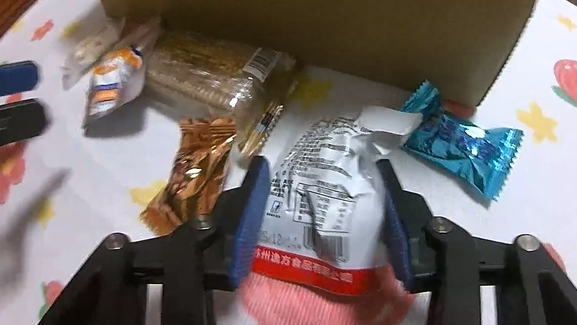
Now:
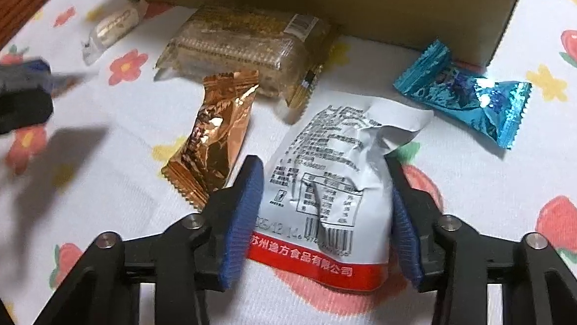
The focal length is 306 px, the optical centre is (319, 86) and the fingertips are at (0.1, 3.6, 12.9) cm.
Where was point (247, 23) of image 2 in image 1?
[208, 55]
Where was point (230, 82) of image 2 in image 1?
[206, 128]
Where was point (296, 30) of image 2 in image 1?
[255, 69]
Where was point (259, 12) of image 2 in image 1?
[220, 43]
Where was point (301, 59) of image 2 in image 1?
[259, 100]
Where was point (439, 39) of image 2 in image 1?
[428, 80]
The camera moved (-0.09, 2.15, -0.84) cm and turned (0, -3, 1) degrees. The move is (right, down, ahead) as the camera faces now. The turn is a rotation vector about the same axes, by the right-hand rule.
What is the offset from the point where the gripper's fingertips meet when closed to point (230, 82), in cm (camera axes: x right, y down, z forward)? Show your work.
In image 1: (206, 128)
Lens distortion: small
Corrected for the turn = (206, 128) rotated by (0, 3, -1) degrees = (225, 129)
Parallax in y = 129 − 82 = 47 px
Pixels from centre = 129 − 86 = 43 px
Depth = (focal length × move down − pixels from centre × move ahead) / parallax = (306 × 2.15 − 43 × (-0.84)) / 47 = (657.9 − (-36.12)) / 47 = 694.02 / 47 = 14.8 cm
Right of the camera ≈ -4.5 cm
Down from the camera ≈ -0.2 cm
From the fingertips = (right, down, depth) − fingertips = (-4.5, -0.2, 14.8) − (0.1, 3.6, 12.9) = (-4.6, -3.8, 1.9) cm
Would closing now pinch that exact spot? no
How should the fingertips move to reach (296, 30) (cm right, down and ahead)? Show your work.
In image 1: (255, 69)
Lens distortion: small
Corrected for the turn = (255, 69) rotated by (0, 3, -1) degrees = (271, 70)
Parallax in y = 70 − 30 = 40 px
Pixels from centre = 70 − 86 = -16 px
Depth = (focal length × move down − pixels from centre × move ahead) / parallax = (306 × 2.15 − (-16) × (-0.84)) / 40 = (657.9 − 13.44) / 40 = 644.46 / 40 = 16.1 cm
Right of the camera = (x − centre x) × depth / focal length = (296 − 319) × 16.1 / 306 = -1.2 cm
Down from the camera = (y − centre y) × depth / focal length = (30 − 86) × 16.1 / 306 = -2.9 cm
From the fingertips = (right, down, depth) − fingertips = (-1.2, -2.9, 16.1) − (0.1, 3.6, 12.9) = (-1.3, -6.5, 3.2) cm
Would closing now pinch that exact spot? no
